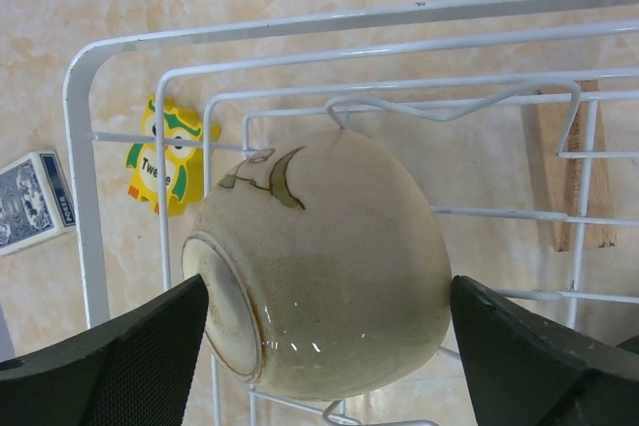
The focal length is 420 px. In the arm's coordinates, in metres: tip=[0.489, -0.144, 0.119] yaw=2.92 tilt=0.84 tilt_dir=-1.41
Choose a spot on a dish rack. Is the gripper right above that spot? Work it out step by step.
Dish rack: pixel (349, 104)
Where the gripper would land: (329, 287)
Error right in the image: about -0.026 m, after correcting for the viewing angle (in raw pixels, the point is right of the landing spot)
Error up in the image: about 0.081 m
Image right, in the arm's axes = (cos(yaw), sin(yaw)) = (cos(2.92), sin(2.92)) = (-0.976, 0.220)
Image up, in the arm's axes = (-sin(yaw), cos(yaw)) = (-0.220, -0.976)
Move = error right * image right + error up * image up = -0.026 * (-0.976, 0.220) + 0.081 * (-0.220, -0.976) = (0.008, -0.085) m
New position = tip + move = (0.489, -0.144) + (0.008, -0.085) = (0.497, -0.229) m
Distance to move = sqrt(0.008^2 + (-0.085)^2) = 0.085 m
Lined up (within 0.02 m)? 0.085 >= 0.02, so no
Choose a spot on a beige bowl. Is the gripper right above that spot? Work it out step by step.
Beige bowl: pixel (315, 252)
Where the gripper would land: (329, 287)
Error right in the image: about 0.005 m, after correcting for the viewing angle (in raw pixels, the point is left of the landing spot)
Error up in the image: about 0.016 m
Image right, in the arm's axes = (cos(yaw), sin(yaw)) = (cos(2.92), sin(2.92)) = (-0.976, 0.220)
Image up, in the arm's axes = (-sin(yaw), cos(yaw)) = (-0.220, -0.976)
Move = error right * image right + error up * image up = 0.005 * (-0.976, 0.220) + 0.016 * (-0.220, -0.976) = (-0.008, -0.015) m
New position = tip + move = (0.489, -0.144) + (-0.008, -0.015) = (0.481, -0.159) m
Distance to move = sqrt((-0.008)^2 + (-0.015)^2) = 0.017 m
Lined up (within 0.02 m)? 0.017 < 0.02, so yes
